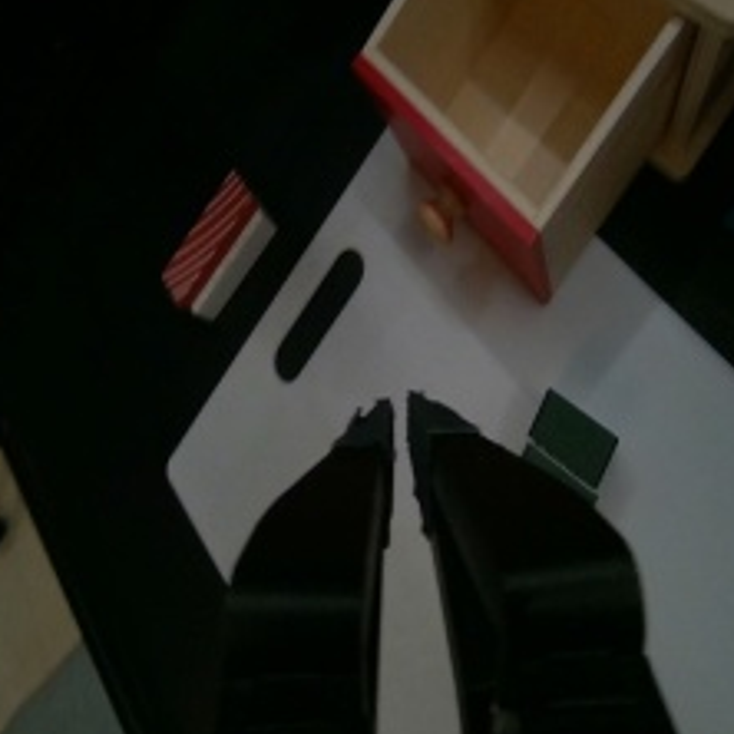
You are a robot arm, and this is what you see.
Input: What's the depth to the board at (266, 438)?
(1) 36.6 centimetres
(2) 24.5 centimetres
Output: (1) 36.6 centimetres
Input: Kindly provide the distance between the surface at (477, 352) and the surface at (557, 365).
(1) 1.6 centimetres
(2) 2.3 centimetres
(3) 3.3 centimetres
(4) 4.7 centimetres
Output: (4) 4.7 centimetres
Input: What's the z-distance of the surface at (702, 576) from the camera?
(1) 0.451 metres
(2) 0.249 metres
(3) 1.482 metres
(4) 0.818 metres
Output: (2) 0.249 metres
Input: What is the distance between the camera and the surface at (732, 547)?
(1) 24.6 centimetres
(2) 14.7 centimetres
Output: (1) 24.6 centimetres
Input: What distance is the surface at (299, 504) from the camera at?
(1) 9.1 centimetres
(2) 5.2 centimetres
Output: (1) 9.1 centimetres
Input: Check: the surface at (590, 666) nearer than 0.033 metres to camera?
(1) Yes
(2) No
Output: (2) No
